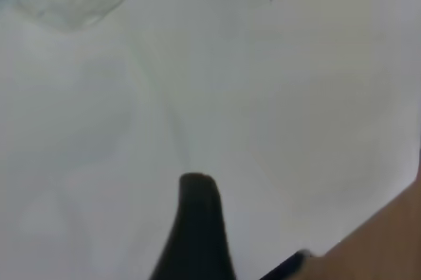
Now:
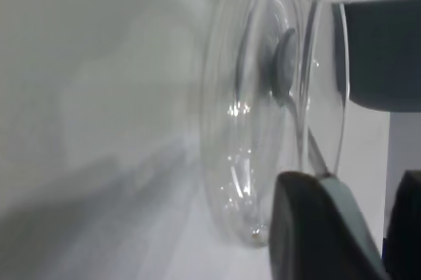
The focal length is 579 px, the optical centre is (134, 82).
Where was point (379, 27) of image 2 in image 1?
out of view
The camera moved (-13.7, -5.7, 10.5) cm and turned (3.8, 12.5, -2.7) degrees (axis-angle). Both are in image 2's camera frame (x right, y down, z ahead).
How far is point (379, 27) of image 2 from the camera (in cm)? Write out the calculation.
In image 1: out of view, so can't triangulate
Depth by eye ≈ 32.2 cm
